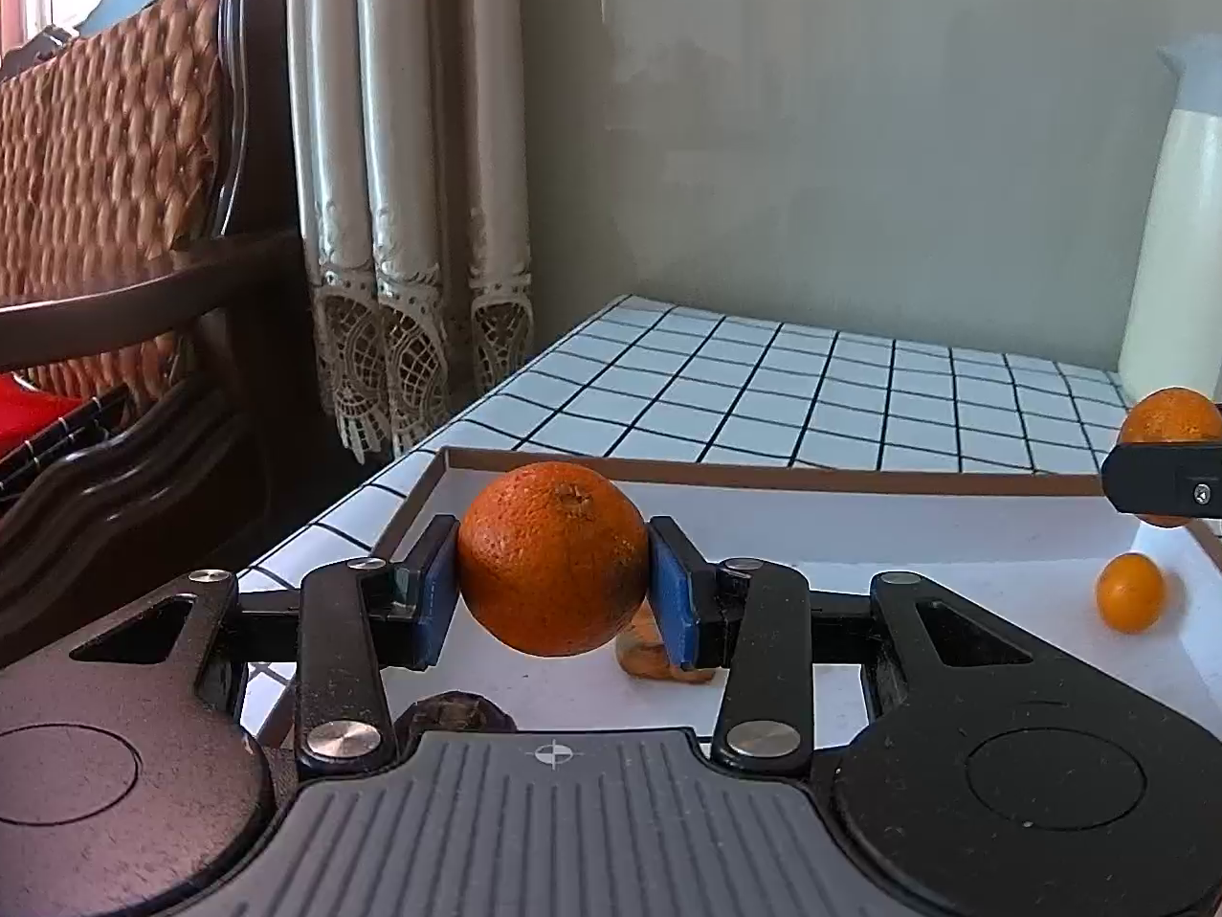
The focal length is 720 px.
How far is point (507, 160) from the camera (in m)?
0.592
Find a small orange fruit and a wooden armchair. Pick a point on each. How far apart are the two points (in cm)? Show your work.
Small orange fruit: pixel (552, 539), depth: about 12.8 cm
Wooden armchair: pixel (100, 233), depth: about 72.1 cm
Gap across the image: about 56.8 cm
Depth gap = 72.1 - 12.8 = 59.3 cm
Distance = sqrt(gap across the image^2 + depth gap^2) = sqrt(56.8^2 + 59.3^2) = 82.1 cm
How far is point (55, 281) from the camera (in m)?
0.786
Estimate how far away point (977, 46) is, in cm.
44.4
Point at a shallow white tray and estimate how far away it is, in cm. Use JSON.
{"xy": [1025, 547], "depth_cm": 25.6}
